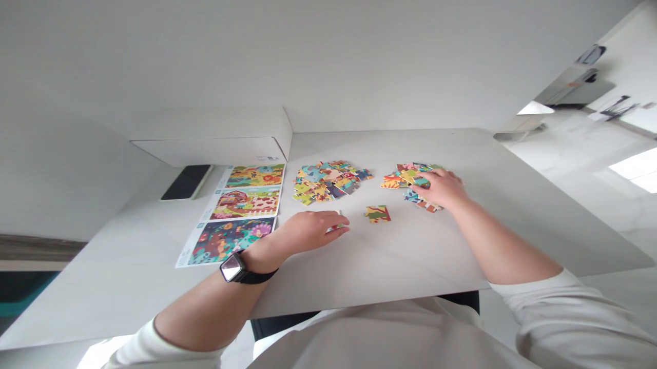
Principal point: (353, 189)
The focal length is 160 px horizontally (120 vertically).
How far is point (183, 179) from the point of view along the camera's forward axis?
48.9 centimetres

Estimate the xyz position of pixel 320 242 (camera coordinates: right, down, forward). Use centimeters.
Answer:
(-5.9, 12.8, 29.3)

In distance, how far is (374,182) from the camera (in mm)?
489

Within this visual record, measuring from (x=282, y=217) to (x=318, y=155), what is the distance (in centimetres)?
30.3

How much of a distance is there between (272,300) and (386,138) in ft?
2.338

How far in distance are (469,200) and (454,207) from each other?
0.125 ft

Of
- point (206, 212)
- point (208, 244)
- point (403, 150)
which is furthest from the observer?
point (403, 150)

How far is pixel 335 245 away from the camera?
1.141 ft

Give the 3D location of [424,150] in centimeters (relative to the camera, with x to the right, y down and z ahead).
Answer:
(26.8, -19.4, 60.7)

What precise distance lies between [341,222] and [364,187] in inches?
7.32

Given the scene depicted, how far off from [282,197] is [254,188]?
9.9cm

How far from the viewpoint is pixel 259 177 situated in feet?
1.610

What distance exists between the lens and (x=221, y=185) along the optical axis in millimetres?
470

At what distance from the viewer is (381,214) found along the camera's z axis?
1.359ft

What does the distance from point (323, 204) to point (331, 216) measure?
136 mm

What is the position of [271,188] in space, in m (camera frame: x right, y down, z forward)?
(-0.234, -0.005, 0.465)

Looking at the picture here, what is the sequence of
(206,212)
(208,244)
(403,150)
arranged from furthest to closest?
1. (403,150)
2. (206,212)
3. (208,244)

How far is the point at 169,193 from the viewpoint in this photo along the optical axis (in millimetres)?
456

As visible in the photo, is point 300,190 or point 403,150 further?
point 403,150

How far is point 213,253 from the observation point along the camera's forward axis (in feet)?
1.140

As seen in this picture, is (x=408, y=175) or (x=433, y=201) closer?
(x=433, y=201)

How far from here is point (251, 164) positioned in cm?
52.4
